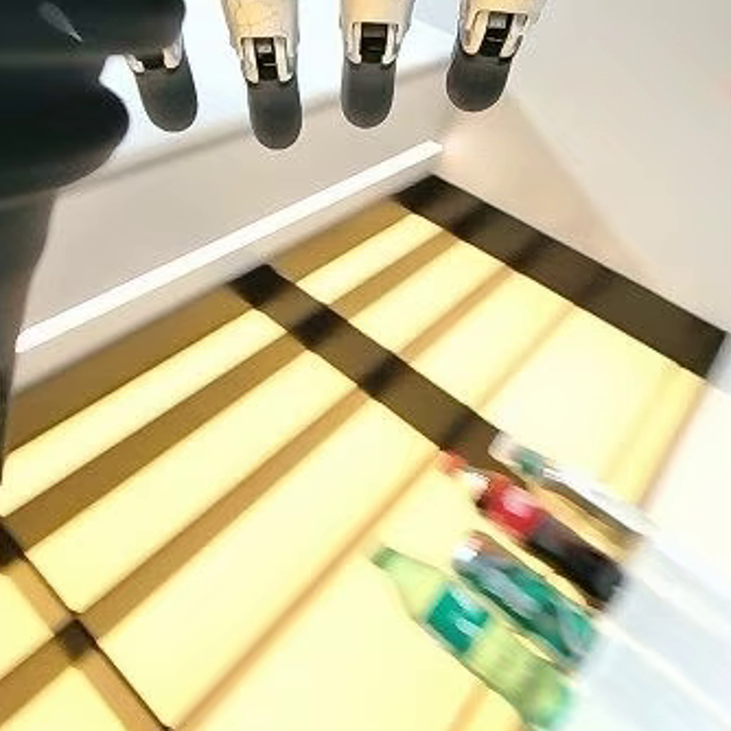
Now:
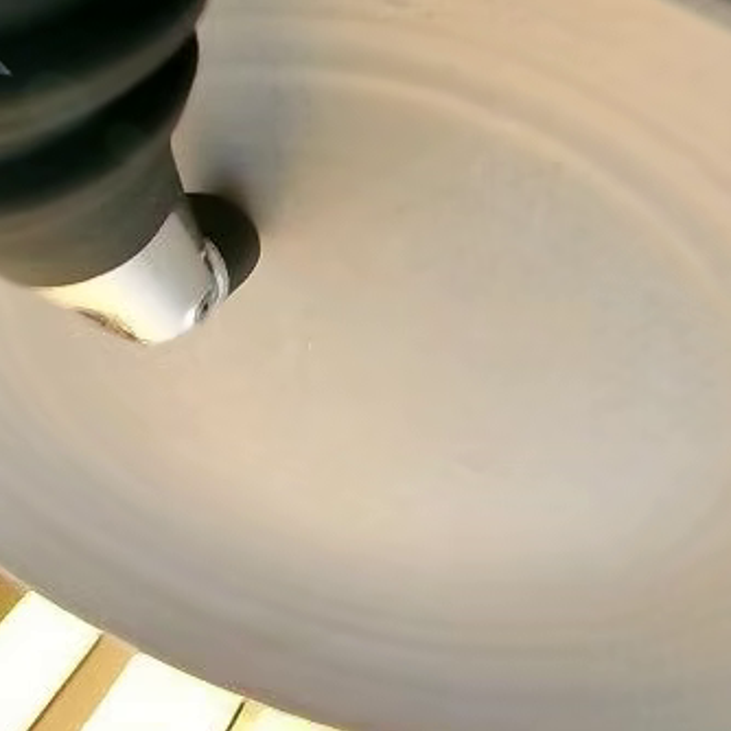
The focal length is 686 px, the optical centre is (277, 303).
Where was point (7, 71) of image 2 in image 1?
on the gripper
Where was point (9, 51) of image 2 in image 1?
on the gripper
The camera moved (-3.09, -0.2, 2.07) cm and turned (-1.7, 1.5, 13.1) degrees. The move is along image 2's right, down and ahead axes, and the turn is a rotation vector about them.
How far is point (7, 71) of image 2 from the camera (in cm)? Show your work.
In image 1: it moves with the camera, so can't triangulate
Depth by eye: about 5.0 cm
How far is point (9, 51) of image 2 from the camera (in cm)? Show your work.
In image 1: it moves with the camera, so can't triangulate
Depth by eye: about 5.0 cm
